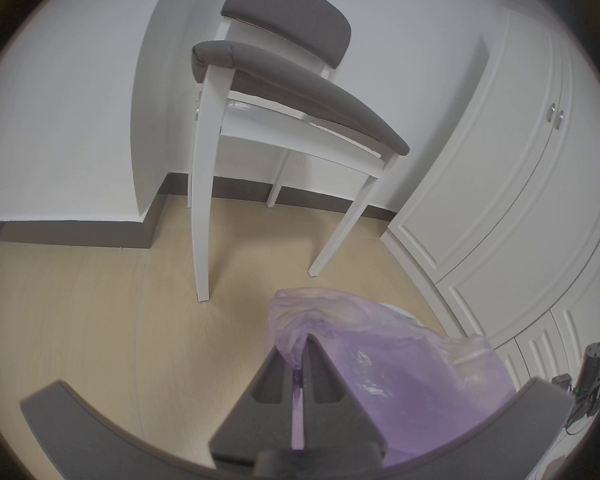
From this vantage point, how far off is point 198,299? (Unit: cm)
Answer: 33.6 cm
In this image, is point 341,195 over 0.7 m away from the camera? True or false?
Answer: true
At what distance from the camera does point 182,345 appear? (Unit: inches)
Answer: 10.4 in
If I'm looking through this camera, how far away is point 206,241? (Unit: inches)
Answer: 9.6 in
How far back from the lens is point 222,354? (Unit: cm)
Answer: 28.6 cm
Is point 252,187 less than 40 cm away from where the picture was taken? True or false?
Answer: false
